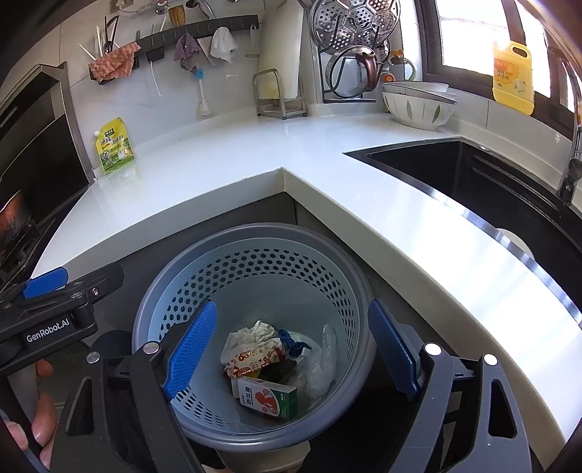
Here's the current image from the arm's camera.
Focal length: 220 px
Along the camera's viewing axis, the white counter at pixel column 226, row 156 is 35.5 centimetres out.
Along the camera's viewing axis, the round grey perforated waste bin at pixel column 255, row 233 is 29.8 centimetres out.
Along the camera's viewing axis, the red-and-white snack wrapper at pixel column 251, row 360 is 36.0 centimetres out.
Along the camera's viewing axis, the white colander at pixel column 418, row 106 is 37.6 centimetres out.
Along the camera's viewing axis, the small drink carton at pixel column 271, row 398 is 28.2 centimetres out.
Along the camera's viewing axis, the black sink at pixel column 473, row 175 is 39.6 centimetres out.
The spot at pixel column 361, row 359 has a depth from the camera of 15.7 centimetres.
Seen from the camera, the spot at pixel column 230, row 203 lies at a depth of 27.7 centimetres.
